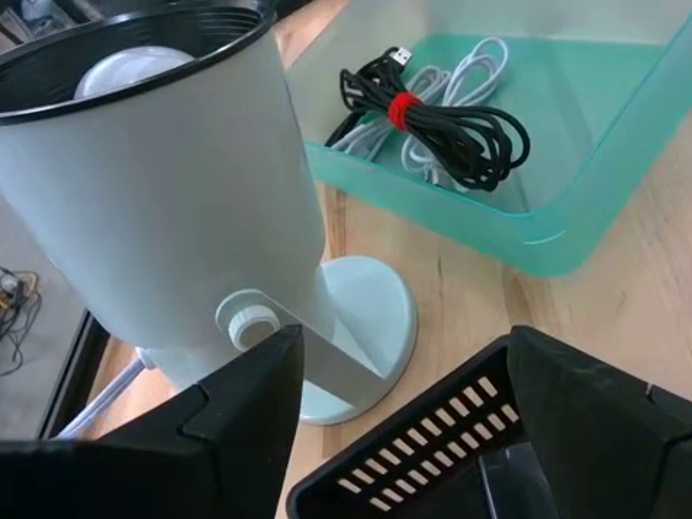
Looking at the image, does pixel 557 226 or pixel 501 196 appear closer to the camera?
pixel 557 226

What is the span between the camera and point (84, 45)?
18.4cm

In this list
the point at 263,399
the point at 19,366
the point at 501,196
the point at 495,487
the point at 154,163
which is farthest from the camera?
the point at 19,366

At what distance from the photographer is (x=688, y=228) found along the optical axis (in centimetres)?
21.5

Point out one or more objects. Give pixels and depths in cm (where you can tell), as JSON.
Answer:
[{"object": "red band", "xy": [402, 110]}, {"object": "black slotted box", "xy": [427, 426], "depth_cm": 17.6}]

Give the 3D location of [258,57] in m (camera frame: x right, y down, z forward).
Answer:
(-0.025, -0.059, 0.138)

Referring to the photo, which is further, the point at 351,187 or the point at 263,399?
the point at 351,187

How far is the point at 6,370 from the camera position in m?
2.146

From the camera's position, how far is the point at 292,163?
162 mm

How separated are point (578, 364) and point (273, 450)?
0.055 m

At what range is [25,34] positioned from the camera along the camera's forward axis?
309.4 centimetres

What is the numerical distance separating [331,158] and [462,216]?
102 millimetres

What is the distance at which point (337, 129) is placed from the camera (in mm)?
384

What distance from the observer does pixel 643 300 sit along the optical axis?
206 mm

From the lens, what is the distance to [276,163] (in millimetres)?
154

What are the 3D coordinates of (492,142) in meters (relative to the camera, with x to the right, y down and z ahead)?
(0.078, -0.062, 0.246)

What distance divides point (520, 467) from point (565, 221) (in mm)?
101

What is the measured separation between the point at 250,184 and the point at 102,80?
68 millimetres
